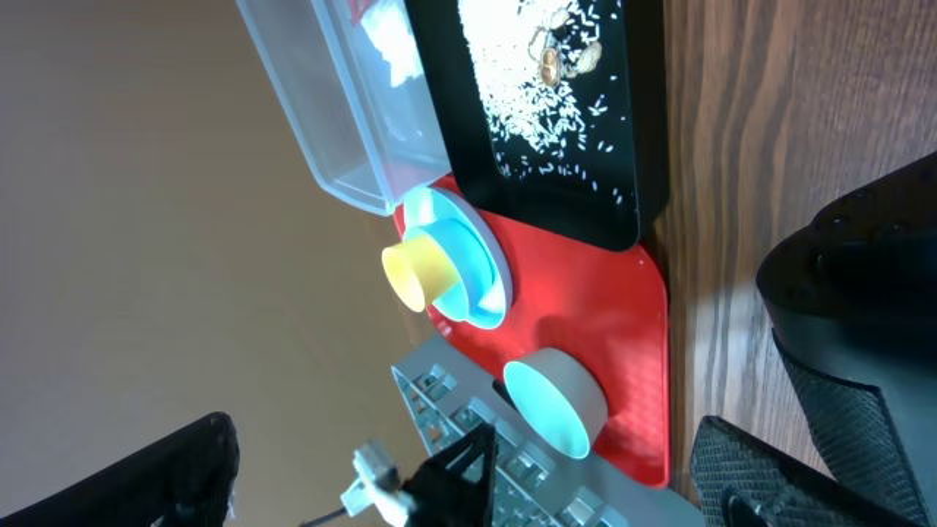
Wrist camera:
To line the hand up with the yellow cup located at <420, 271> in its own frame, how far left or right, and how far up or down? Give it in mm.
left 46 millimeters and down 137 millimeters
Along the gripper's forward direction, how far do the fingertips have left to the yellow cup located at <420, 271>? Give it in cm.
approximately 36.1 centimeters
